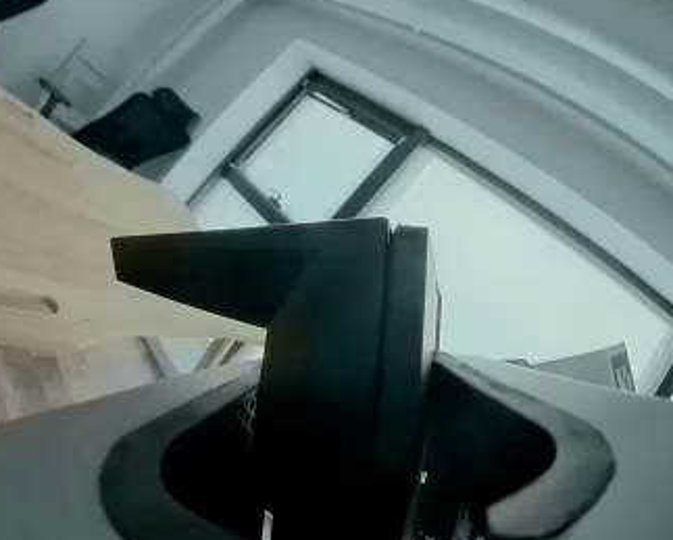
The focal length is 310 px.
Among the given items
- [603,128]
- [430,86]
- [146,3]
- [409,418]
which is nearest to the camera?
[409,418]

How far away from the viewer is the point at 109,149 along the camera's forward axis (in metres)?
1.420

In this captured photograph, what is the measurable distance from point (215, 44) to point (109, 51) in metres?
0.800

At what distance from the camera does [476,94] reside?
120.7 cm

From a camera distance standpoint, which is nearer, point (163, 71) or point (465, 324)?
point (465, 324)

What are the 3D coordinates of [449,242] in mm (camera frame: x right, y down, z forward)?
(552, -122, 1494)

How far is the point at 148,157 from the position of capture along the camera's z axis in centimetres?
151.5

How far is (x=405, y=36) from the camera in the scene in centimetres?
132.9

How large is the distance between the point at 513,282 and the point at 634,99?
0.917m

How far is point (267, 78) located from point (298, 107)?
0.977ft

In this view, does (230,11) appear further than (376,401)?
Yes

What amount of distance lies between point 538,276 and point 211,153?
76.49 inches

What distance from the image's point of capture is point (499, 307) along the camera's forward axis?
1.376 metres

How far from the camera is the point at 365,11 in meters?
1.235

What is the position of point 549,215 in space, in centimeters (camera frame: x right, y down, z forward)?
(100.3, -22.1, 130.0)

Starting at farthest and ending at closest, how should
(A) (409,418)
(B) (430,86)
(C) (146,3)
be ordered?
(C) (146,3)
(B) (430,86)
(A) (409,418)

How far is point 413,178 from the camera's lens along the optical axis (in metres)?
1.597

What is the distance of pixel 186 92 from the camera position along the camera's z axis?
1.807 meters

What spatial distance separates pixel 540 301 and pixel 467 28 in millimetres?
1232

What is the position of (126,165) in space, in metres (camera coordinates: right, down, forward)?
(-1.134, -0.511, 1.449)

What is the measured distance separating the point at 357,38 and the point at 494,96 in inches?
33.61

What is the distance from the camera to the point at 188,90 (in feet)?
5.935

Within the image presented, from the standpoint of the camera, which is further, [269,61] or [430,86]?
[269,61]
